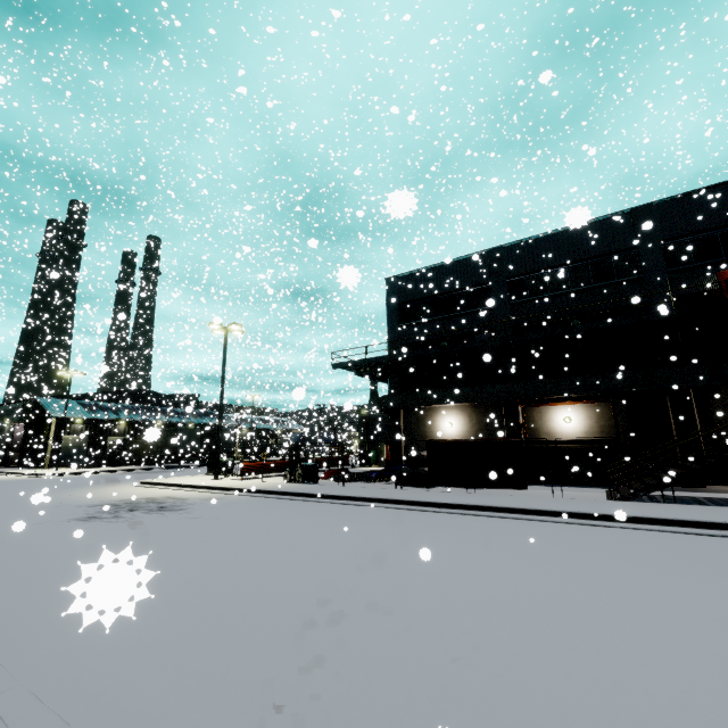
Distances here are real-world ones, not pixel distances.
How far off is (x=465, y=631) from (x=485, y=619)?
1.46ft

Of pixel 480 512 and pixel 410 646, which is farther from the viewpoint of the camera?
pixel 480 512

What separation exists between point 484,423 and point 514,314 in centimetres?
729

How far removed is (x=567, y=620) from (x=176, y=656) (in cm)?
466

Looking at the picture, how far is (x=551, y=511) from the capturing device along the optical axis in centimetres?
1071

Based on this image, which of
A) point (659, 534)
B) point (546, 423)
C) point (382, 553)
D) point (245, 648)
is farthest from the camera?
point (546, 423)

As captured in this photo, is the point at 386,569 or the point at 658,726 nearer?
the point at 658,726

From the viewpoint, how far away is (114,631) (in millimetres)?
4531

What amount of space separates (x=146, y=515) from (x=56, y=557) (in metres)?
4.86

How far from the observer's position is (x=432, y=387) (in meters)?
25.5

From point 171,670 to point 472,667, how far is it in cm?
306

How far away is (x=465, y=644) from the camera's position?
13.5ft

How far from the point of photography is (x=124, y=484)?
936 inches

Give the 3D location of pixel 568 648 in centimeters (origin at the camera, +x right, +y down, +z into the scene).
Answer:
(224, 313, 399)

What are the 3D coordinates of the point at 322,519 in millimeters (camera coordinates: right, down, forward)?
(-1289, 4819, 11297)

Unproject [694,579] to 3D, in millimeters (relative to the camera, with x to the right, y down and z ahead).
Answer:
(5376, 3507, 5922)

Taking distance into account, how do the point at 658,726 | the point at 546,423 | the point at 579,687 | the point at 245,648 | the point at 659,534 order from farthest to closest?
the point at 546,423 → the point at 659,534 → the point at 245,648 → the point at 579,687 → the point at 658,726

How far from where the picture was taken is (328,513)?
12242 mm

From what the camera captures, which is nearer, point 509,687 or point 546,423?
point 509,687

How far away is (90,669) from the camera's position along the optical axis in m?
3.75

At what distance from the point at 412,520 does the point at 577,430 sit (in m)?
14.3

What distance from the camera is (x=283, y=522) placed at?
10.9m

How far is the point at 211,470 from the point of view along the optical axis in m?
26.5
